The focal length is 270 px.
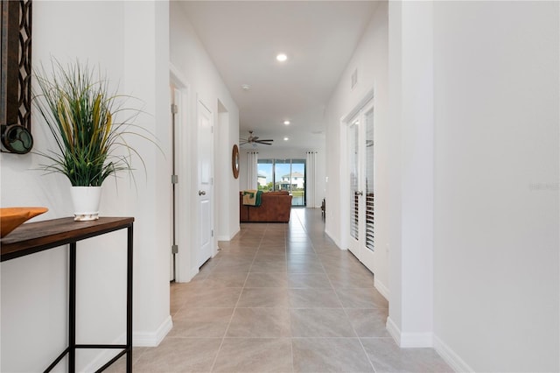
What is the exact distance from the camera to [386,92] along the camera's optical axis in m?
2.52

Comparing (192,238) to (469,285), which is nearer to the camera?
(469,285)

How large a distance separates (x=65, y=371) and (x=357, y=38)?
12.5ft

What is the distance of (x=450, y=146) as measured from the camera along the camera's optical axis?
1.54 meters

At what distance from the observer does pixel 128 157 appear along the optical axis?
5.38ft

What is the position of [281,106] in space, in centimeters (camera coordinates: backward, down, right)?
(-599, -176, 3)

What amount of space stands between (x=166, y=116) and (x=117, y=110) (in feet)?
1.10

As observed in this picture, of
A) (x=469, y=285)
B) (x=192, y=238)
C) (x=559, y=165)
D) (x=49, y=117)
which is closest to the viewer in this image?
(x=559, y=165)

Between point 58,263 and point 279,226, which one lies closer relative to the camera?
point 58,263

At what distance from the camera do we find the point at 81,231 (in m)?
1.01

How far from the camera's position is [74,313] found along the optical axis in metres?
1.28

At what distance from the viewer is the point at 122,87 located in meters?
1.68

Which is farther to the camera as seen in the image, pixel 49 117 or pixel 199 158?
pixel 199 158

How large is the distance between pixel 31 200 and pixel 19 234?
324 mm

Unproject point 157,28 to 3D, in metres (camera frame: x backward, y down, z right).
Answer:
(-1.73, -1.00, -0.77)

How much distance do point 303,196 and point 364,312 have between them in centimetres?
1058

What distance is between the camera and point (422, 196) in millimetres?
1684

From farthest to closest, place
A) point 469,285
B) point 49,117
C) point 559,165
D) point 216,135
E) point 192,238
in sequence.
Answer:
point 216,135 → point 192,238 → point 469,285 → point 49,117 → point 559,165

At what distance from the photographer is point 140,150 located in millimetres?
1664

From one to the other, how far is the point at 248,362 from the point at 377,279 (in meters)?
1.60

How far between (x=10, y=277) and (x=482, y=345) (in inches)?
80.6

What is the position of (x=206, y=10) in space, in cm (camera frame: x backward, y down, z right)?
(-273, -176, -74)

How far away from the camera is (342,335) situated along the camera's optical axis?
5.94 ft
